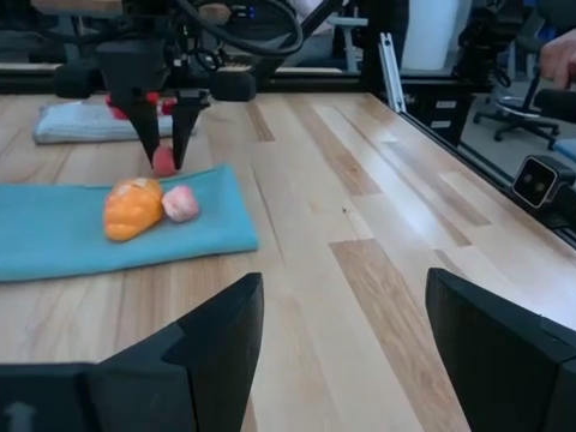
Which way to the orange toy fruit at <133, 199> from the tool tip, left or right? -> left
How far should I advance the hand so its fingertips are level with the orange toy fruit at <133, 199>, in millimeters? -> ~202 mm
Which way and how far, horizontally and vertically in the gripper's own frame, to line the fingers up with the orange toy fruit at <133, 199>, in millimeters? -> left: 151 mm, then down: 36 mm
